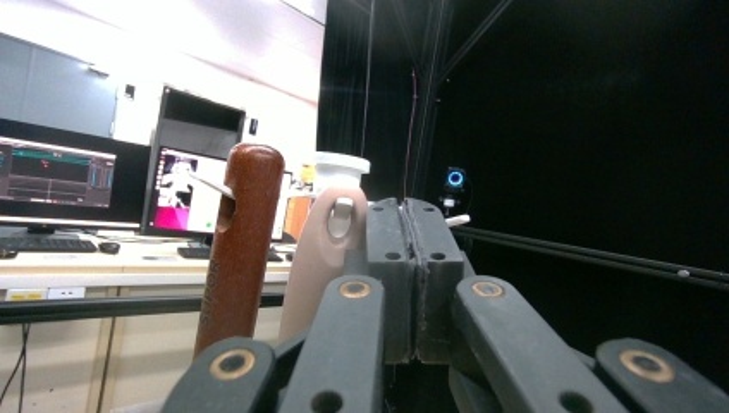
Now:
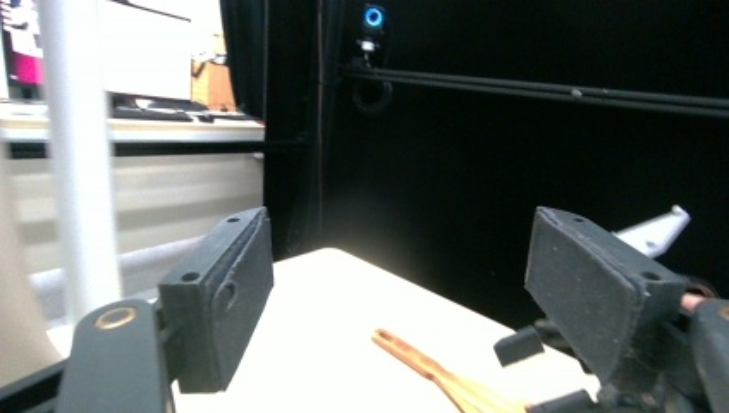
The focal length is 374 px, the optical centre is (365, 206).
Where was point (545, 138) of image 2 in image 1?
[650, 316]
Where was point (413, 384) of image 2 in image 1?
out of view
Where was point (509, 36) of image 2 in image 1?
[596, 207]
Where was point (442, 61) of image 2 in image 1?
[525, 223]
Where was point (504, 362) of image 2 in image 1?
out of view
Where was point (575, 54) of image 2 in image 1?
[674, 230]
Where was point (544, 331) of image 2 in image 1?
out of view
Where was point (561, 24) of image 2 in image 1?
[653, 200]
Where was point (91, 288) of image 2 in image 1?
out of view
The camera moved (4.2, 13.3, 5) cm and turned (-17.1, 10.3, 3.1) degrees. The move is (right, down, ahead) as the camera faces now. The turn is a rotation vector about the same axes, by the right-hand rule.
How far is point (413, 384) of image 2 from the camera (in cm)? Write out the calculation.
Same point in image 1: out of view, so can't triangulate
Estimated depth: about 38.9 cm
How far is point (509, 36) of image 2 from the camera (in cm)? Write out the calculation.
Same point in image 1: (596, 207)
Lens distortion: small
Corrected for the turn = (596, 207) rotated by (17.1, -10.3, -3.1) degrees = (516, 86)
Parallax in y = 86 - 36 = 50 px
Pixels from centre = 86 - 206 = -120 px
Depth = (focal length * move down - pixels from centre * move ahead) / parallax = (374 * 13.3 - (-120) * 5) / 50 = (4974.2 - (-600)) / 50 = 5574.2 / 50 = 111.5 cm
